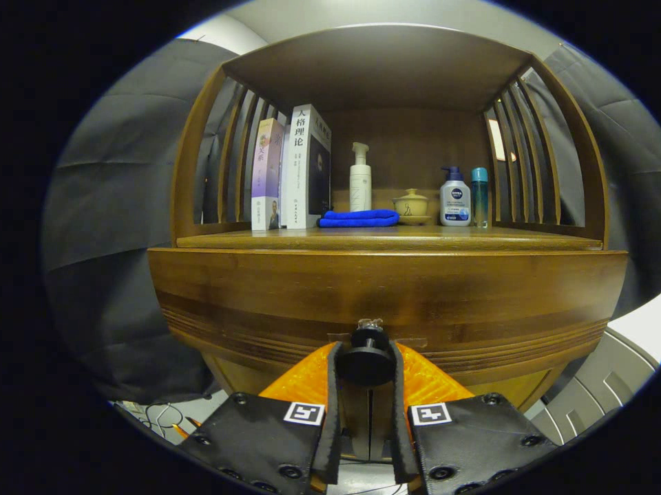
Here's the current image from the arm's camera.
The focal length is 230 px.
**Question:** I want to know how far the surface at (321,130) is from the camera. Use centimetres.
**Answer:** It's about 42.5 cm away.

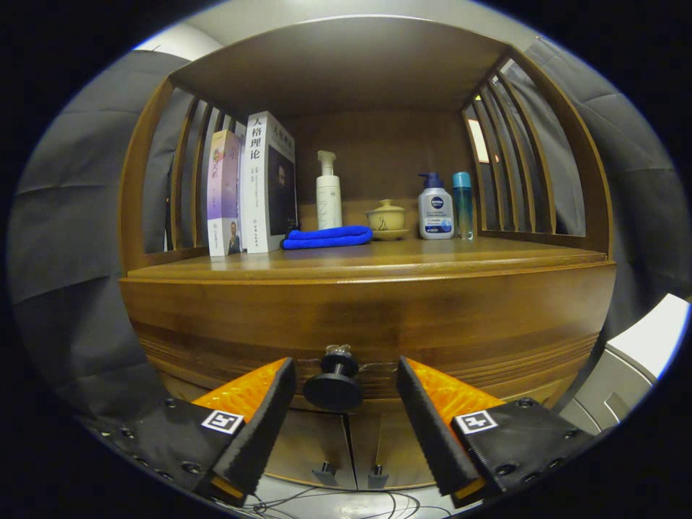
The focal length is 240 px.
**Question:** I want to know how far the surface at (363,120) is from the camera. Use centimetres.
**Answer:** It's about 48.0 cm away.

